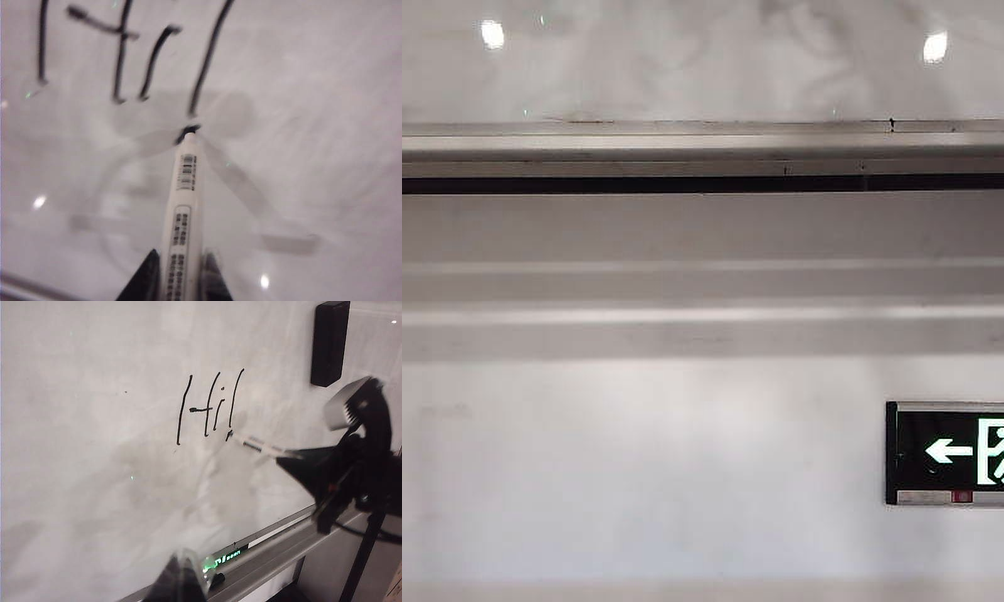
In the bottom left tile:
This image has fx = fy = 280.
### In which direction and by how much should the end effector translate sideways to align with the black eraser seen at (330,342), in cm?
Right: 18.6 centimetres

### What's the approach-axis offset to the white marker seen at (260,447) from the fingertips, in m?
0.264 metres

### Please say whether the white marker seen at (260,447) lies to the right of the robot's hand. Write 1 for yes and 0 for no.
1

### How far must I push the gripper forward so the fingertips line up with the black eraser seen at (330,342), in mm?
381 millimetres

